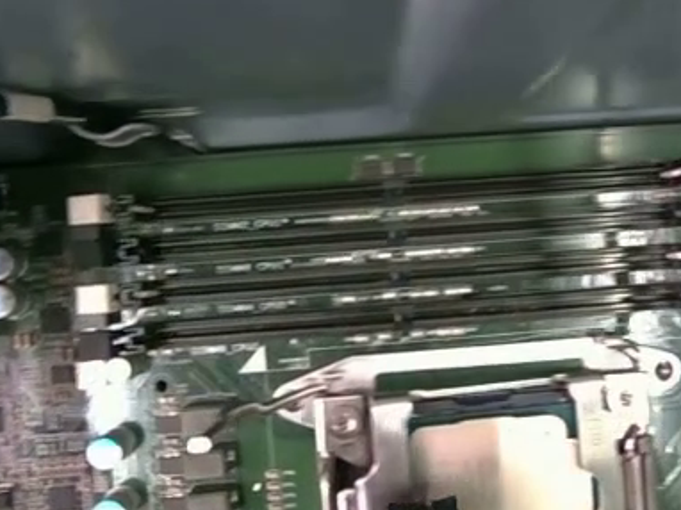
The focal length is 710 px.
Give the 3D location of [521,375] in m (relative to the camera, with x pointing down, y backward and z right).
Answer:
(0.030, -0.174, 0.045)

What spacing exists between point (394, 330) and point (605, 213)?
60 millimetres

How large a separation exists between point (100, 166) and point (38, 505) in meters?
0.085

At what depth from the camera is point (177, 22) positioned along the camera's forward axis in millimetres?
100

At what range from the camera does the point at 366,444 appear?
173 millimetres

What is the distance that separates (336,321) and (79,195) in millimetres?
70

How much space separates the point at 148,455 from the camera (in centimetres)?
17.7

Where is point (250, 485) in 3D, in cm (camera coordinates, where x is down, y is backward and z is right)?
(5.7, -17.7, -2.2)

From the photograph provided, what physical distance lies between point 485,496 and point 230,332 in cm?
7.4

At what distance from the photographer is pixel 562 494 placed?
0.169 metres

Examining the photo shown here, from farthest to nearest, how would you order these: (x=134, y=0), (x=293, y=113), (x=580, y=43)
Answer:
(x=293, y=113), (x=580, y=43), (x=134, y=0)

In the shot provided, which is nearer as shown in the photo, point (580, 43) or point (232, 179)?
point (580, 43)

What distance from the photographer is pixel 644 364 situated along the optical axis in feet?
0.571

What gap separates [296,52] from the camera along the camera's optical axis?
116 mm

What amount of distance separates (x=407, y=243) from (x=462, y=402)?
0.135 feet

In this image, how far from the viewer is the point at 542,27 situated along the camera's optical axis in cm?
10.3

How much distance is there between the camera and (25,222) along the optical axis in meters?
0.178

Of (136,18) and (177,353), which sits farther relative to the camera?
(177,353)

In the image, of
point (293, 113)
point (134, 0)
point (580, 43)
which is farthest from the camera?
point (293, 113)

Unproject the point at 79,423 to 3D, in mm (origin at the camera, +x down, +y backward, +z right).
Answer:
(42, -178, -64)

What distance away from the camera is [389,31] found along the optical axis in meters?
0.105

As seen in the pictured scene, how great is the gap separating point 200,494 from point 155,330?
1.61 inches
